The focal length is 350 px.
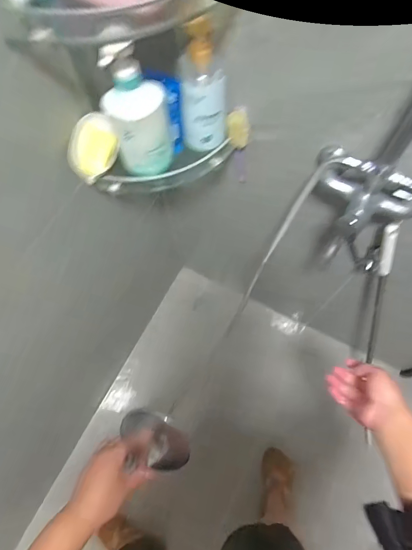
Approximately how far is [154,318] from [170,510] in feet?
2.491

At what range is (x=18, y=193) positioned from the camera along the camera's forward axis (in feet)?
1.889

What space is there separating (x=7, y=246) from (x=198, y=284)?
3.391 ft

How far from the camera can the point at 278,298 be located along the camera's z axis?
5.086 ft

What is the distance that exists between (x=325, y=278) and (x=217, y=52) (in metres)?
1.058

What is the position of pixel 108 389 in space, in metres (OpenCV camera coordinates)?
(-0.395, 0.462, 1.399)

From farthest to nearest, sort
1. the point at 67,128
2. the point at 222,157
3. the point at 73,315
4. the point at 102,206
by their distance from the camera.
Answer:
1. the point at 73,315
2. the point at 102,206
3. the point at 222,157
4. the point at 67,128

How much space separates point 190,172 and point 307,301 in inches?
39.99

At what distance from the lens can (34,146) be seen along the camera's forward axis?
57.2 cm

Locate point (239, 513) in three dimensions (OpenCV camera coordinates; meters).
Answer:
(0.130, 0.925, 1.345)

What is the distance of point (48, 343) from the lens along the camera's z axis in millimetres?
839

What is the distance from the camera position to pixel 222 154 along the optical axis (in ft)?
2.229

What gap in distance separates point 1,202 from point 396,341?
1.471 m

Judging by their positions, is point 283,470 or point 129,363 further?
point 129,363

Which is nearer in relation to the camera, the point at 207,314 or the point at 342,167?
the point at 342,167

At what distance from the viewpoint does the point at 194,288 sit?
157.7 centimetres

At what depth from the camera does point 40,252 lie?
681 mm

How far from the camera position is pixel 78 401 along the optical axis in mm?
1236

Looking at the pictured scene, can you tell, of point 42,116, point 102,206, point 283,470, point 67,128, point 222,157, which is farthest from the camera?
point 283,470

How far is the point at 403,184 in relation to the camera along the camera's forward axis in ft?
1.734

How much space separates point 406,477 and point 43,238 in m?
0.689

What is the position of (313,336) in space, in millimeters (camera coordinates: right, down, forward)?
(460, 261, 1477)

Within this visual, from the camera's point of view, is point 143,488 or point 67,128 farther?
point 143,488
